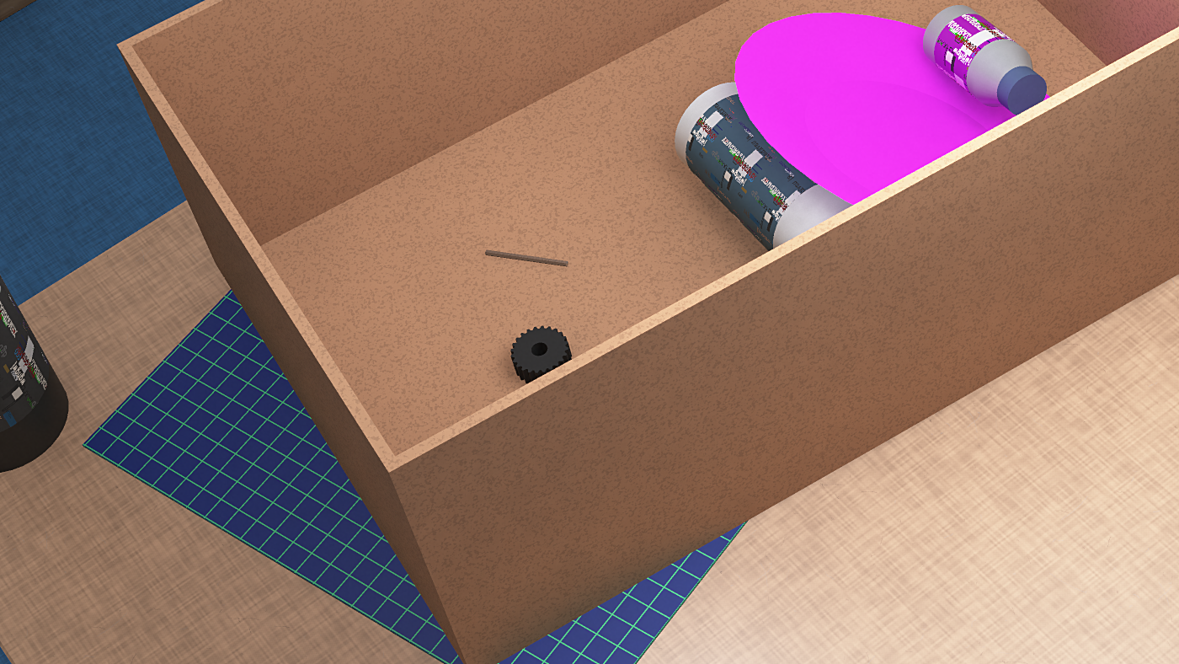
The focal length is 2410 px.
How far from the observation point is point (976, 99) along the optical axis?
1.649 metres

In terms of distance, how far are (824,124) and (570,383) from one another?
1.160 feet

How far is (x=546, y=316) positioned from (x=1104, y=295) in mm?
364

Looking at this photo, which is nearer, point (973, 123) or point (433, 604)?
point (433, 604)

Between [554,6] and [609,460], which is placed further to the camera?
[554,6]

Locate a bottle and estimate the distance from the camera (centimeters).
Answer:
(983, 60), 158.8 centimeters

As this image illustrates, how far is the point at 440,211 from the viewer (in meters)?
1.685

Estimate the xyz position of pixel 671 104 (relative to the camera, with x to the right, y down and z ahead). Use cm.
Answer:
(5.8, -16.2, 171.2)

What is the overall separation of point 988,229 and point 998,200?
0.022m

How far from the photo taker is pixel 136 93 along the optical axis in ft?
9.414

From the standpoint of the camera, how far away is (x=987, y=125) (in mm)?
1634

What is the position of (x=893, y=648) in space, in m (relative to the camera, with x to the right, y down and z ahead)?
(0.179, 0.186, 1.422)

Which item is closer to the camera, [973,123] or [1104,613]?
[1104,613]

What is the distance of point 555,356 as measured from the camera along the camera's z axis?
61.88 inches

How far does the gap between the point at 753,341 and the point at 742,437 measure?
0.269ft

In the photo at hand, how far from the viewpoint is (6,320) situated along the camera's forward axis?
1.543 meters

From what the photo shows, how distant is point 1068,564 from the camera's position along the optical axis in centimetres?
143.7

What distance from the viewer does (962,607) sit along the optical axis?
4.695 feet
